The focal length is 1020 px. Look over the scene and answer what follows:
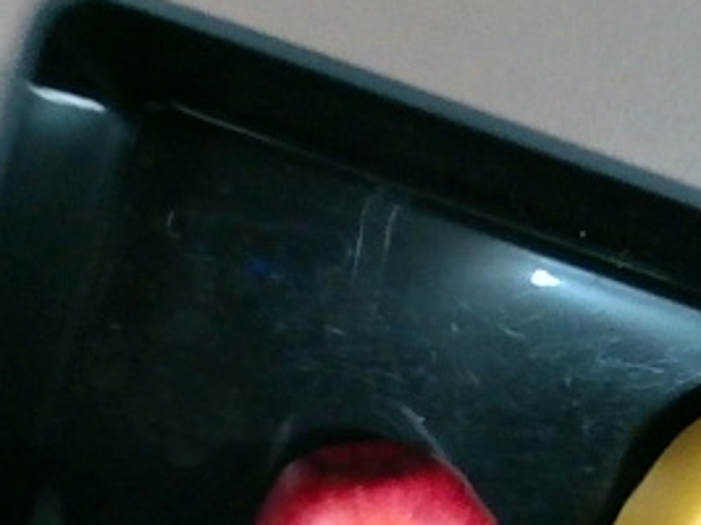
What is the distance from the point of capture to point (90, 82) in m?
0.26

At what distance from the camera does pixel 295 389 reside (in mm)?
311

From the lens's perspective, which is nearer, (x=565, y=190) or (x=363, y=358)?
(x=565, y=190)

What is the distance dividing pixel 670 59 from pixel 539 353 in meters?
0.09

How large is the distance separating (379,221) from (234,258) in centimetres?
4.5

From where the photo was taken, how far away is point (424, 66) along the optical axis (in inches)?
12.23

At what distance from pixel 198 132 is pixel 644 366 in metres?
0.15

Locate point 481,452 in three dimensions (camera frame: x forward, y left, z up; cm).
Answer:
(31.6, -4.1, -6.0)

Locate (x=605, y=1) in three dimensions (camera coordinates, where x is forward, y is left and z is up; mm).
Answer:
(313, -73, 75)

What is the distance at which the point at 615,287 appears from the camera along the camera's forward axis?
0.32 metres

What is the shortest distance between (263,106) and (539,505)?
150mm

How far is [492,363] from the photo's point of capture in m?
0.32

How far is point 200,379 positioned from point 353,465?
0.07 metres

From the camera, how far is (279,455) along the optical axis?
312 mm

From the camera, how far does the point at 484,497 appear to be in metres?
0.32

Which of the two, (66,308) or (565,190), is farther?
(66,308)

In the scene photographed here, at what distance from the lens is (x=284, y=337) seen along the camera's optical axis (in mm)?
310

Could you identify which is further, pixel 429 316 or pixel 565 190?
pixel 429 316

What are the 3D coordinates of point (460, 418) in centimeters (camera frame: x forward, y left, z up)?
(31.5, -3.4, -4.9)

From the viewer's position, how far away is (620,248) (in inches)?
11.91

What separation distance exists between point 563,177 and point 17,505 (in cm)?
19.0
